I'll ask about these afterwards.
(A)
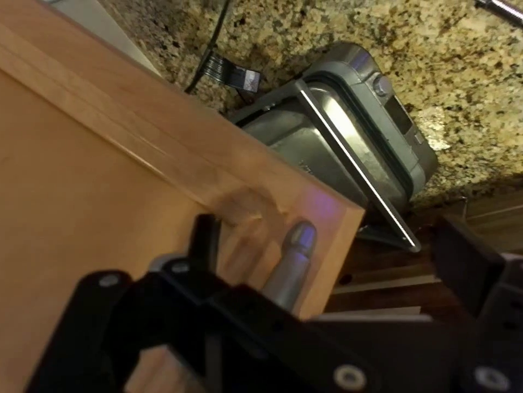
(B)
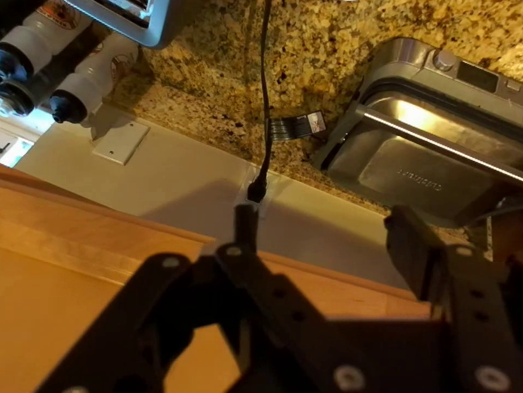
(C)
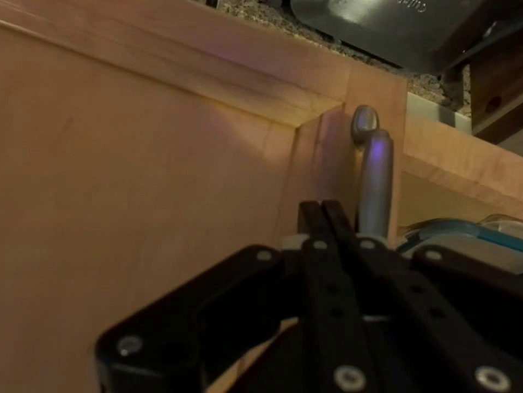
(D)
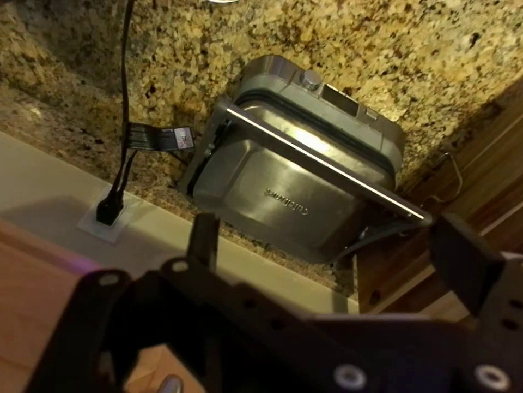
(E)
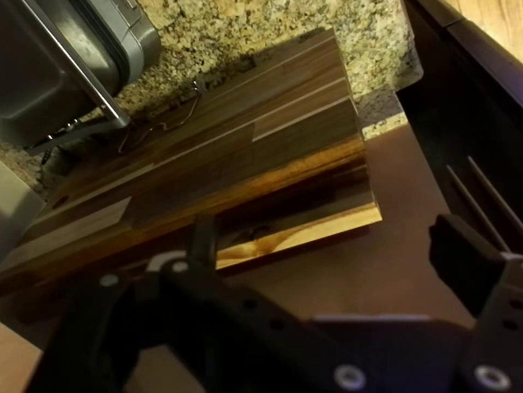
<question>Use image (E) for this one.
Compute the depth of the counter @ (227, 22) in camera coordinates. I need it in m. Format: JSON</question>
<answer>{"result_m": 0.601}</answer>
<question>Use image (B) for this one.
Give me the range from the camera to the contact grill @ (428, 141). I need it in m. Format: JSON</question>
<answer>{"result_m": 0.561}</answer>
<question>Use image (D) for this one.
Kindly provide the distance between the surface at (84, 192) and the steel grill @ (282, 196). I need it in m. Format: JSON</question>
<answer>{"result_m": 0.355}</answer>
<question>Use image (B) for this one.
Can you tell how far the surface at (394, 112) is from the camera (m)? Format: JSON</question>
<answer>{"result_m": 0.617}</answer>
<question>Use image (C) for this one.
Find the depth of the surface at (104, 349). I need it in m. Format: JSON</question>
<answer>{"result_m": 0.082}</answer>
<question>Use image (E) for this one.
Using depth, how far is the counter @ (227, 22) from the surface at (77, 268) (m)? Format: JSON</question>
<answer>{"result_m": 0.407}</answer>
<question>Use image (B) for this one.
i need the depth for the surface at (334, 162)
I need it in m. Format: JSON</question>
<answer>{"result_m": 0.736}</answer>
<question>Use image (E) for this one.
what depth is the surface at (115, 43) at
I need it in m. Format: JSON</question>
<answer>{"result_m": 0.538}</answer>
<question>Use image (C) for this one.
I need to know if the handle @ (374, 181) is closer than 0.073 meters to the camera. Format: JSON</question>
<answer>{"result": false}</answer>
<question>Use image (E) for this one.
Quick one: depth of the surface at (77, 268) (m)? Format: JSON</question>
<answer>{"result_m": 0.477}</answer>
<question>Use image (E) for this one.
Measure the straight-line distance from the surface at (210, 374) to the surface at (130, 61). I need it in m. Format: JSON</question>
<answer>{"result_m": 0.544}</answer>
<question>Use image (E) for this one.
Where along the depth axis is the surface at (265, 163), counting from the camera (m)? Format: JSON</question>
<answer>{"result_m": 0.379}</answer>
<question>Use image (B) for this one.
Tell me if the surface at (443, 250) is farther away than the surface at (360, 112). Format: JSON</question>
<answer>{"result": false}</answer>
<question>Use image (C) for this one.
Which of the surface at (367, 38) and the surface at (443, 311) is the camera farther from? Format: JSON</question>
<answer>{"result": "surface at (367, 38)"}</answer>
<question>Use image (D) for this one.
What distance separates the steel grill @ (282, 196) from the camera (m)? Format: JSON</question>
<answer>{"result_m": 0.628}</answer>
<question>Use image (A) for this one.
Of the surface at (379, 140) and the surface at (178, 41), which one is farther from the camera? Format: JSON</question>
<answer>{"result": "surface at (178, 41)"}</answer>
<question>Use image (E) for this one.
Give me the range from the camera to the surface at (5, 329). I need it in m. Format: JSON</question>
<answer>{"result_m": 0.265}</answer>
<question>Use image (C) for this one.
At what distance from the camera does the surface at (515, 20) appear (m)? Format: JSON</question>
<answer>{"result_m": 0.554}</answer>
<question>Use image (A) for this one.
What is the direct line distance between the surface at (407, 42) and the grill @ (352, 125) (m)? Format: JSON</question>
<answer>{"result_m": 0.160}</answer>
